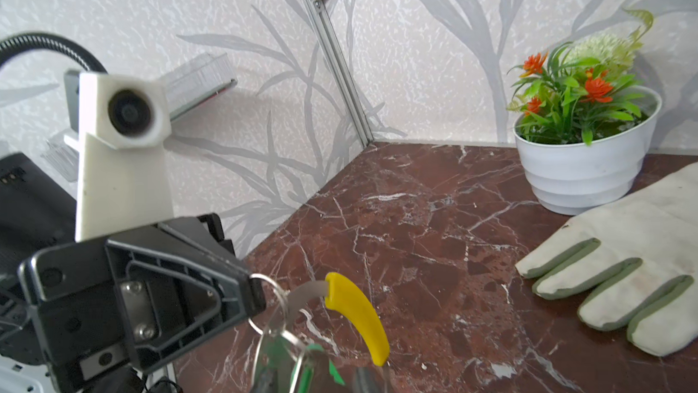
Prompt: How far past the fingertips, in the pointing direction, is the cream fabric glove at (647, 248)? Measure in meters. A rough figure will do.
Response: 0.19

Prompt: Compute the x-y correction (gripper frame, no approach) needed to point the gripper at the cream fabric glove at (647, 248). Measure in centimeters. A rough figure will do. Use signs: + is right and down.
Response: +35, +7

